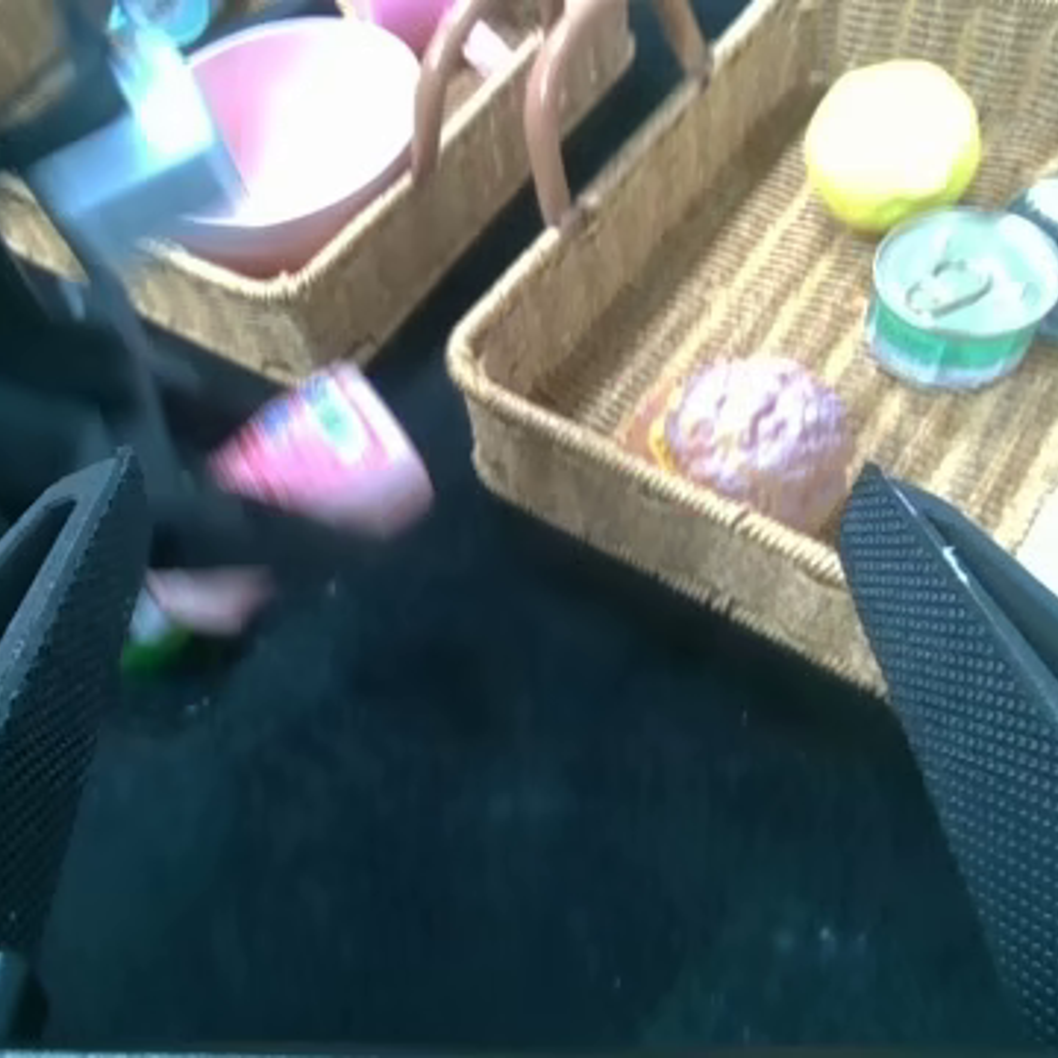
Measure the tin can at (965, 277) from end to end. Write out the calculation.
Real span ≈ 7.1 cm
Opposite edges: (965, 210), (965, 386)
Span in pixels = 386 - 210 = 176 px
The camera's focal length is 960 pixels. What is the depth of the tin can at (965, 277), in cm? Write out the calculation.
Depth = focal length · real span / span in pixels = 960 · 7.1 / 176 = 38.7 cm
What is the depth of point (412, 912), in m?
0.322
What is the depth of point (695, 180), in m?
0.455
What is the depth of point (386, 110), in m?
0.470
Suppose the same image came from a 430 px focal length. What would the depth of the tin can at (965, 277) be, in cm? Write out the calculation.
Depth = focal length · real span / span in pixels = 430 · 7.1 / 176 = 17.3 cm
